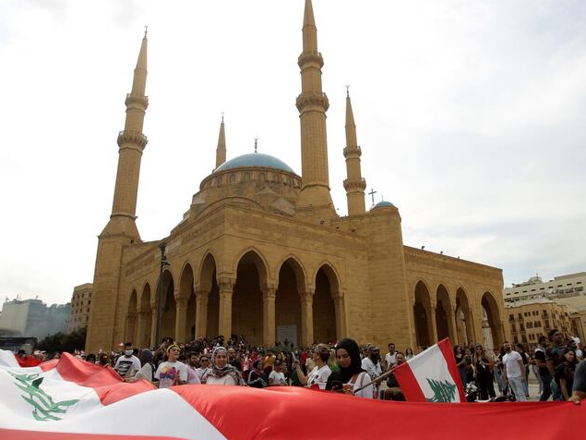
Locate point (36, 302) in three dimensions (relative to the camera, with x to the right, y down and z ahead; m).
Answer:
(-31.94, 10.27, 56.52)

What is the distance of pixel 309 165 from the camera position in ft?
74.6

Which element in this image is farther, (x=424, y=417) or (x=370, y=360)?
(x=370, y=360)

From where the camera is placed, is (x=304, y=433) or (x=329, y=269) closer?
(x=304, y=433)

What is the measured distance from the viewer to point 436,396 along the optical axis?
4.23m

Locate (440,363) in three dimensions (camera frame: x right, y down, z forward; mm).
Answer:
(1448, 1407, 4411)

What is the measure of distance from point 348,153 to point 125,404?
29.3 meters

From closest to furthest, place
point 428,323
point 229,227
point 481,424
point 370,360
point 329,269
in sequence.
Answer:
point 481,424, point 370,360, point 229,227, point 329,269, point 428,323

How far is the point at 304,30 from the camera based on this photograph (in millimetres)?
25070

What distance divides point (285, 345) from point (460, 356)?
6972 mm

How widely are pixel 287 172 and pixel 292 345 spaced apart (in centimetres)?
1455

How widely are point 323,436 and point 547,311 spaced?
54259 mm

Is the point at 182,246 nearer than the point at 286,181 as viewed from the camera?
Yes

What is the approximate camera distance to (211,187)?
2949cm

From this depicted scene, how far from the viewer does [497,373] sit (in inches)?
452

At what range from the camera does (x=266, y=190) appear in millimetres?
27155

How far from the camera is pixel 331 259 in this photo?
63.8ft

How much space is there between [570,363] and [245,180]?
2462cm

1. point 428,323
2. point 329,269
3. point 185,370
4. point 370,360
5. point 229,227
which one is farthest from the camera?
point 428,323

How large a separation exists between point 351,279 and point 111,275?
13.2 meters

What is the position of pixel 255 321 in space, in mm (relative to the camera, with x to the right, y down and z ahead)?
(-1826, 4868, 21772)

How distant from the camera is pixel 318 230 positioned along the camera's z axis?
63.7 ft

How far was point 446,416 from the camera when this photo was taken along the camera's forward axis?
2.43 meters
